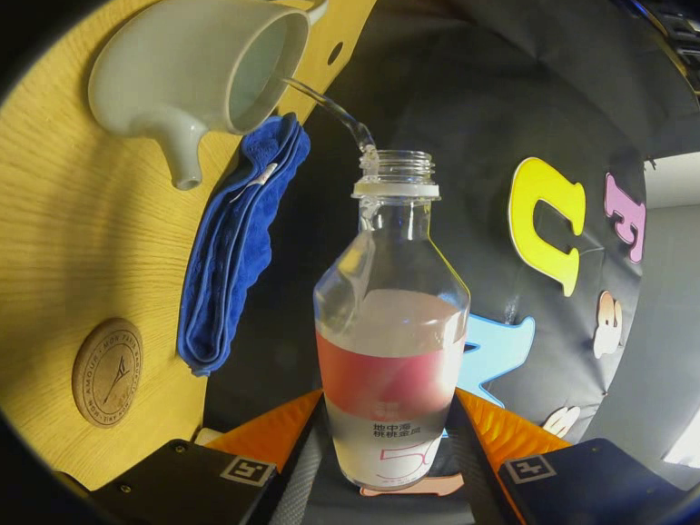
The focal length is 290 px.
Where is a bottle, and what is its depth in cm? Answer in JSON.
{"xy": [390, 296], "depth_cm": 8.6}
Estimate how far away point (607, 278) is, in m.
0.707
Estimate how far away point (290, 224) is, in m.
0.440
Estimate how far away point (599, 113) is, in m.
0.541
